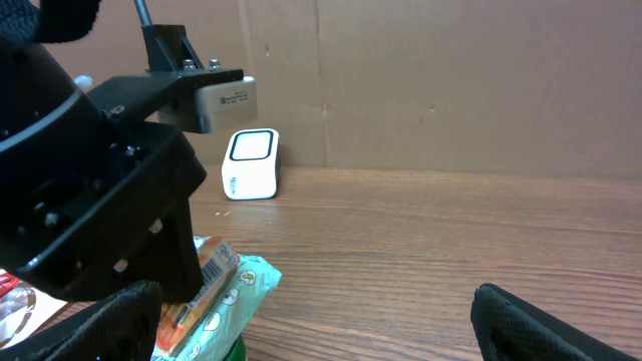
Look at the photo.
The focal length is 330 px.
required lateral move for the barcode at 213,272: left
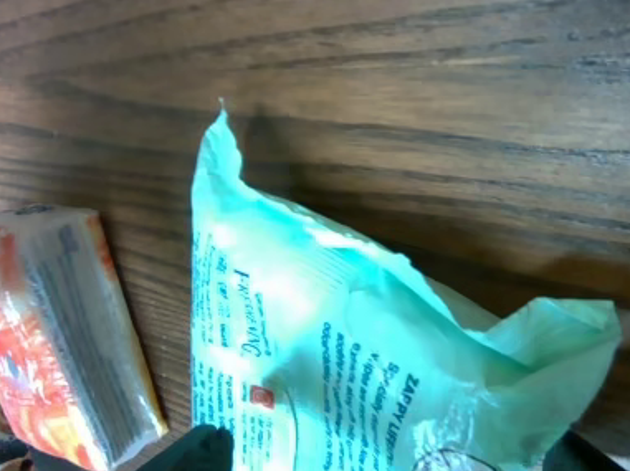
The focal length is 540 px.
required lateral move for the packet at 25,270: left
